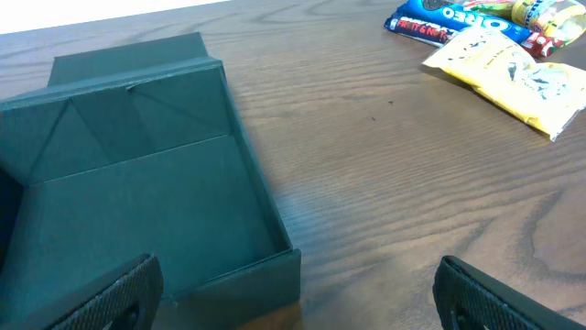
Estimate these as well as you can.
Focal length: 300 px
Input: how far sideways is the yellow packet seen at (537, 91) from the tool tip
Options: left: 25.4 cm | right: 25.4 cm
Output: right: 25.4 cm
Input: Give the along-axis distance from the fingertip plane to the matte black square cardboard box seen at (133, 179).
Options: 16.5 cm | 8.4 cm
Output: 16.5 cm
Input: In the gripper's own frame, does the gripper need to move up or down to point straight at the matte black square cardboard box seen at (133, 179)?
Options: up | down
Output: down
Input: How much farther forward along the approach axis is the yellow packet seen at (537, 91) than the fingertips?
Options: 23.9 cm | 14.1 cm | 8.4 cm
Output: 23.9 cm
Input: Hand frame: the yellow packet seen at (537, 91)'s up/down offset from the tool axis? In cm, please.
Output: up: 0.6 cm
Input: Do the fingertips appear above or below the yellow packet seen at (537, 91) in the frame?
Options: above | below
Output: below
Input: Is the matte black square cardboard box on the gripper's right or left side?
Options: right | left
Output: left
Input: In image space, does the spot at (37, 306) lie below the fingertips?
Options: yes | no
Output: yes
